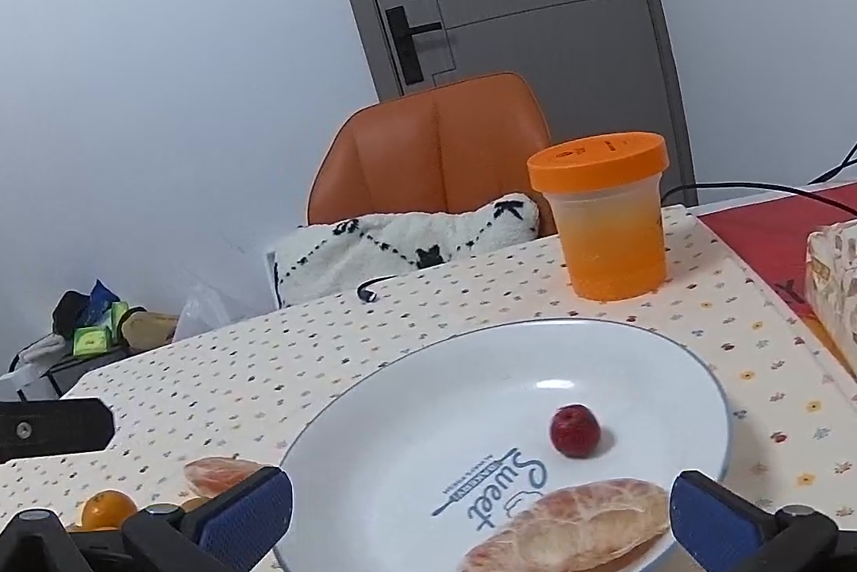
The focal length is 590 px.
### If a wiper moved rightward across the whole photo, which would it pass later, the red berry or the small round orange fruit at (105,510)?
The red berry.

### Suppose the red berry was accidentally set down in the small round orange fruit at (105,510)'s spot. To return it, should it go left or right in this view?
Right.

